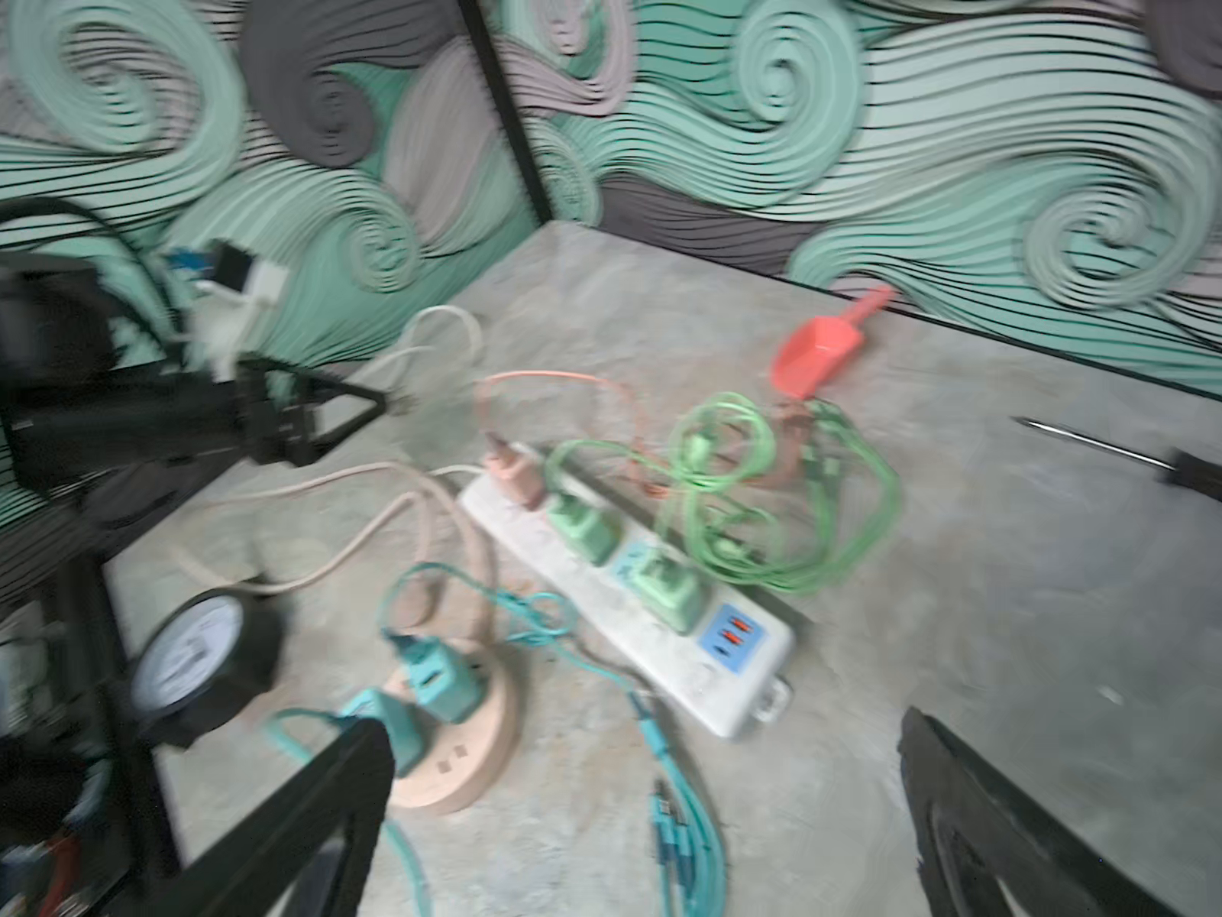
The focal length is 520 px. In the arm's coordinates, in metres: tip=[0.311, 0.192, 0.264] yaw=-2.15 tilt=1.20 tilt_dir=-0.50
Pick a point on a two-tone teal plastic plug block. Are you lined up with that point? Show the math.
Two-tone teal plastic plug block: at (586, 526)
Where the gripper would land if it went straight down: (729, 874)
Error right in the image ≈ -0.073 m
Error up in the image ≈ 0.177 m
Image right, in the arm's axes = (cos(yaw), sin(yaw)) = (cos(-2.15), sin(-2.15)) = (-0.547, -0.837)
Image up, in the arm's axes = (-sin(yaw), cos(yaw)) = (0.837, -0.547)
Move = error right · image right + error up · image up = -0.073 · (-0.547, -0.837) + 0.177 · (0.837, -0.547) = (0.188, -0.036) m
Goal = tip + move = (0.311, 0.192) + (0.188, -0.036) = (0.499, 0.156) m
Length of the move = √(0.188² + (-0.036)²) = 0.191 m
Lined up (within 0.02 m)? 0.191 ≥ 0.02, so no
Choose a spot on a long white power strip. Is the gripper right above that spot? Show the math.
Long white power strip: at (713, 666)
Where the gripper would land if it went straight down: (729, 874)
Error right in the image ≈ 0.004 m
Error up in the image ≈ 0.096 m
Image right, in the arm's axes = (cos(yaw), sin(yaw)) = (cos(-2.15), sin(-2.15)) = (-0.547, -0.837)
Image up, in the arm's axes = (-sin(yaw), cos(yaw)) = (0.837, -0.547)
Move = error right · image right + error up · image up = 0.004 · (-0.547, -0.837) + 0.096 · (0.837, -0.547) = (0.078, -0.056) m
Goal = tip + move = (0.311, 0.192) + (0.078, -0.056) = (0.389, 0.136) m
Length of the move = √(0.078² + (-0.056)²) = 0.096 m
Lined up (within 0.02 m)? 0.096 ≥ 0.02, so no
